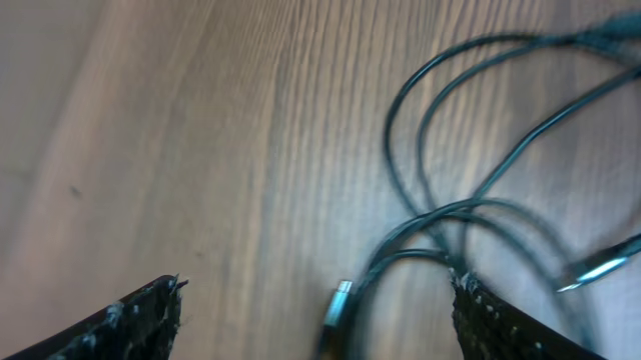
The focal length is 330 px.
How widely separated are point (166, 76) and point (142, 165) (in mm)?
90

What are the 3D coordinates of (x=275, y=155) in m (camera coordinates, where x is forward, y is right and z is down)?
(0.248, -0.035, -0.019)

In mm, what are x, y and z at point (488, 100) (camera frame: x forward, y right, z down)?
(209, 108, -52)

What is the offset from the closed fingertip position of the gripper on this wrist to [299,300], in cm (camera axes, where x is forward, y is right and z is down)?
(11.7, -1.3, 4.5)

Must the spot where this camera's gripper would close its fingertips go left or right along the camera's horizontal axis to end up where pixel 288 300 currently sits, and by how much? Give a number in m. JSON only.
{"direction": "left", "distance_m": 0.020}

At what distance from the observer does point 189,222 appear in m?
0.256

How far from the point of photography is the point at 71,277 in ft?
0.914

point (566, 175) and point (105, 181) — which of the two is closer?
point (566, 175)

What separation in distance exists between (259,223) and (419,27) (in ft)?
0.610

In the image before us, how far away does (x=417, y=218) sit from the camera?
0.666 feet

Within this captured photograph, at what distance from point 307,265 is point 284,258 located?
1.8 cm

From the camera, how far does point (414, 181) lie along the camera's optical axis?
0.210 meters

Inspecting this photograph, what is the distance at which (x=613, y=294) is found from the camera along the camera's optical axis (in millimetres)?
163

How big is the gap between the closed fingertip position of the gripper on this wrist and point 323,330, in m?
0.123

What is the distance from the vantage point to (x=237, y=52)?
0.290 metres

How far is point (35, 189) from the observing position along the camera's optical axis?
1.068 feet

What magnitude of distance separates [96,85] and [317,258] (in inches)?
12.06

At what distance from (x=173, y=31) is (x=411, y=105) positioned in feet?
0.831

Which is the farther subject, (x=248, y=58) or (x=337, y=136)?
(x=248, y=58)

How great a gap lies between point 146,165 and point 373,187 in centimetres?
20.2

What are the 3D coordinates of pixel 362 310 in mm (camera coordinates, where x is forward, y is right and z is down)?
(198, 25, 80)

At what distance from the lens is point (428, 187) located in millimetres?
206

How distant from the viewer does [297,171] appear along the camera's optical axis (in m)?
0.238

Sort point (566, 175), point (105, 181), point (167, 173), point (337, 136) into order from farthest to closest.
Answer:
point (105, 181), point (167, 173), point (337, 136), point (566, 175)

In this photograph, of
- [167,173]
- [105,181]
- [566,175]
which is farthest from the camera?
[105,181]

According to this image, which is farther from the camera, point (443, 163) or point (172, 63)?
point (172, 63)

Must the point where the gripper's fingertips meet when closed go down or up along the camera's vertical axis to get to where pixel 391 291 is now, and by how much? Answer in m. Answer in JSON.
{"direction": "down", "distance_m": 0.033}
